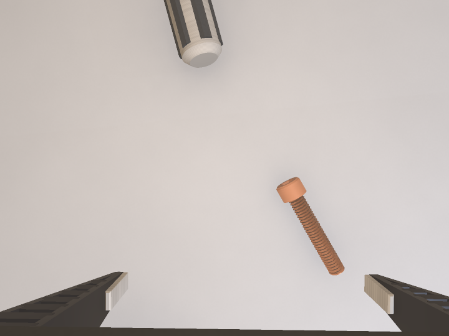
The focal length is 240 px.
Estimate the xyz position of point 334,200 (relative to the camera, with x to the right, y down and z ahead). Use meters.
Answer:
(0.056, 0.017, 0.123)

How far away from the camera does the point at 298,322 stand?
0.123m

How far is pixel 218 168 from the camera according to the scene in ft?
0.406

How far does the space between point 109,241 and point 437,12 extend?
0.207 m

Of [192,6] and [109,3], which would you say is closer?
[192,6]

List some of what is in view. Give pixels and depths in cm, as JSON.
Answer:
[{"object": "bolt", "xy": [309, 223], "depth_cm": 11.4}]

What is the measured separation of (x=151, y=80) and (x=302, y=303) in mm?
140

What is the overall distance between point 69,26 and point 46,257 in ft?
0.402

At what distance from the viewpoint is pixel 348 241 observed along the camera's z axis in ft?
0.402

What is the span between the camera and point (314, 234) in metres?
0.114

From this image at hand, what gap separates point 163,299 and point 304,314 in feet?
0.238

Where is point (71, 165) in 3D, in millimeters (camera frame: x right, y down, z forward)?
(-80, -1, 125)

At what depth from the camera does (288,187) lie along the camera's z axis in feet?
0.364

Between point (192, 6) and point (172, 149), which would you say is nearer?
point (192, 6)

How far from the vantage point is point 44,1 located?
0.411 ft

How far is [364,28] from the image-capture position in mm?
123

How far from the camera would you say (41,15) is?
0.411 ft
